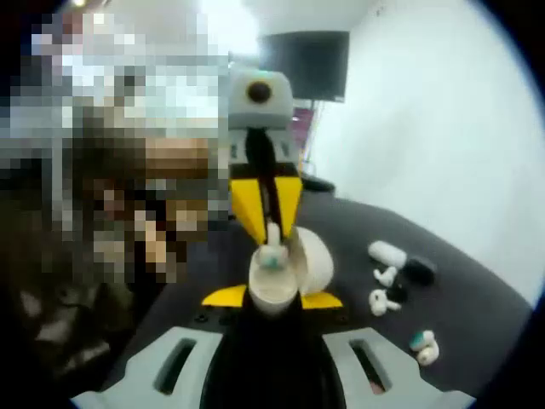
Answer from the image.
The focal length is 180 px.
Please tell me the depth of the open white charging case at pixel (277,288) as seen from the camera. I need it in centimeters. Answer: About 9.1 cm from the camera.
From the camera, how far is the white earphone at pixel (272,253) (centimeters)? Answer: Maybe 10.5 cm.
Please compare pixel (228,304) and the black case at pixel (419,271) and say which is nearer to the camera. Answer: It's pixel (228,304).
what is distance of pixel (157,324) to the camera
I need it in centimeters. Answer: Pixel (157,324) sits about 7.5 cm away.
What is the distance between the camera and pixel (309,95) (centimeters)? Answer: 60.9 cm from the camera.
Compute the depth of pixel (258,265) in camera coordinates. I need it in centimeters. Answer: Somewhere near 10.7 cm.
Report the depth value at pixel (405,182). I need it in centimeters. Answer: Close to 61.6 cm.
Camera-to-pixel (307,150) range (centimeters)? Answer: It's roughly 70.8 cm from the lens.
